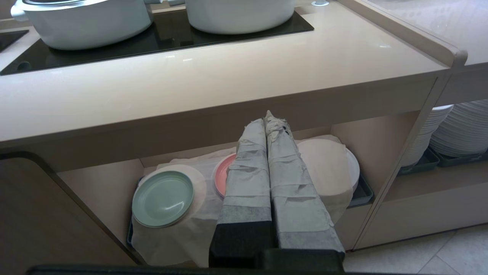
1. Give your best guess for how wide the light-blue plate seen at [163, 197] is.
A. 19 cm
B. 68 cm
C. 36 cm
A.
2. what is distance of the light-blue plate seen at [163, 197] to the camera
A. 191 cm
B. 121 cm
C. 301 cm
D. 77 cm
D.
